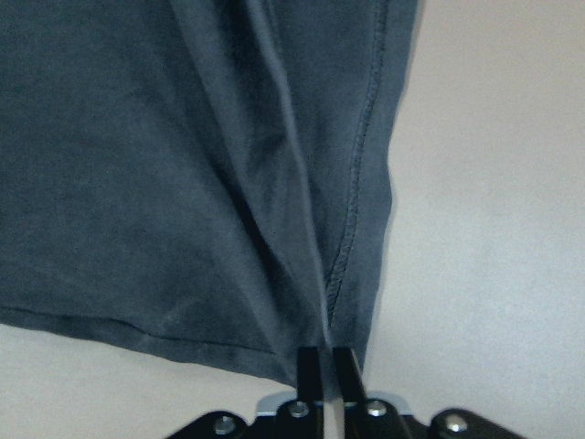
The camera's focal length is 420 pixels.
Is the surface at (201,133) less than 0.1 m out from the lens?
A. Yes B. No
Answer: B
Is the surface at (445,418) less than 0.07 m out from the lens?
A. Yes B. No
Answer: B
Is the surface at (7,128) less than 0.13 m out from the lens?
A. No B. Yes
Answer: A
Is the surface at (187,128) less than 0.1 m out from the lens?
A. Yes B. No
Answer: B
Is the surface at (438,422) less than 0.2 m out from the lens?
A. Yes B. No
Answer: A
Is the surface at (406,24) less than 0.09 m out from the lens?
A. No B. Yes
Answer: A
